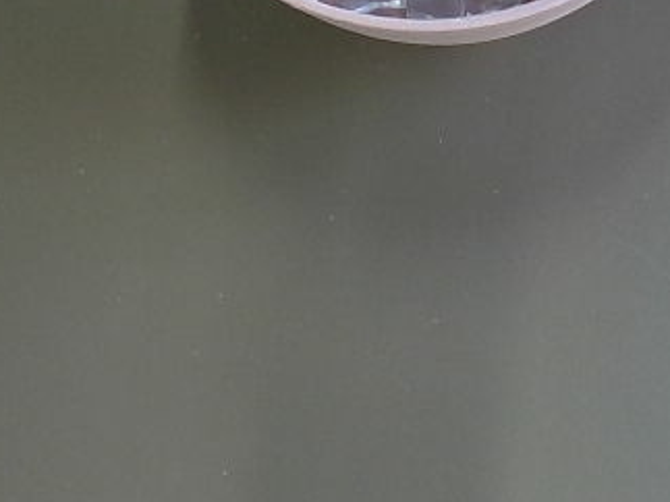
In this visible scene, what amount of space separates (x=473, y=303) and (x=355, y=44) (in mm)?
113

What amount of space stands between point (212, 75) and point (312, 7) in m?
0.11

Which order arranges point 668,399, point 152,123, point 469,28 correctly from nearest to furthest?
point 469,28, point 668,399, point 152,123

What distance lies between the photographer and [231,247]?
0.39 metres

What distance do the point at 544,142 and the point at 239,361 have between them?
0.15 m

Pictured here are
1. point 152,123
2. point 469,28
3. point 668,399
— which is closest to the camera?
point 469,28

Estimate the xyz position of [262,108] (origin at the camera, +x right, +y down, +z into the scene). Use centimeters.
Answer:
(-2.9, -5.7, 39.0)

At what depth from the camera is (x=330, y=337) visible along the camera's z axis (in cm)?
37.5

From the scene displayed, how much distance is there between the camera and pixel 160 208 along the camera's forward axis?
1.296ft

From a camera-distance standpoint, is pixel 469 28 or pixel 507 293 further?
pixel 507 293

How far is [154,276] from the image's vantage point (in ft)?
1.29

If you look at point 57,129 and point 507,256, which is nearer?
point 507,256

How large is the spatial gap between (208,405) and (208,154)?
10.0 centimetres

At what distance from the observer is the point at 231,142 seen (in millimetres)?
391

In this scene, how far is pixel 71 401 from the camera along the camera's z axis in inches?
15.56

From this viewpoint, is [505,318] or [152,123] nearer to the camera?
[505,318]

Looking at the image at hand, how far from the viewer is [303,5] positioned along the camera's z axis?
0.965ft

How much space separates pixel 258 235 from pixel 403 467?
0.11 m

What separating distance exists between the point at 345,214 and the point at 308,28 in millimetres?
77

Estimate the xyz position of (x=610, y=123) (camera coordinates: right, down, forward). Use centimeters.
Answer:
(10.5, -4.9, 36.0)

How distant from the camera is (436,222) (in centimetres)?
37.1

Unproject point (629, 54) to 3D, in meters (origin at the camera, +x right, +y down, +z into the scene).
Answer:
(0.113, -0.075, 0.360)

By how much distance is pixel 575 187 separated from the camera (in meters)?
0.36
